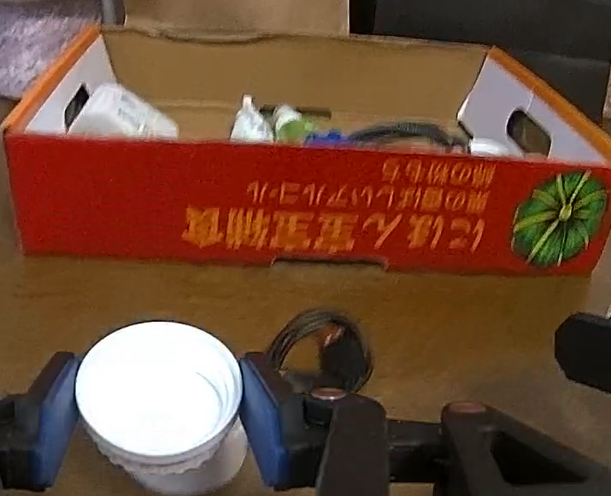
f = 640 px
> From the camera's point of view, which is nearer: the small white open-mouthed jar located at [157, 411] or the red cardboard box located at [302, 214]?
the small white open-mouthed jar
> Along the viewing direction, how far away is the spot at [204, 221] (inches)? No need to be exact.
12 inches
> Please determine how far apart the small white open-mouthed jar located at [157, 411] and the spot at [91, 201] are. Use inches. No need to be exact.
8 inches
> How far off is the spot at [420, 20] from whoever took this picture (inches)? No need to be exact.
21 inches
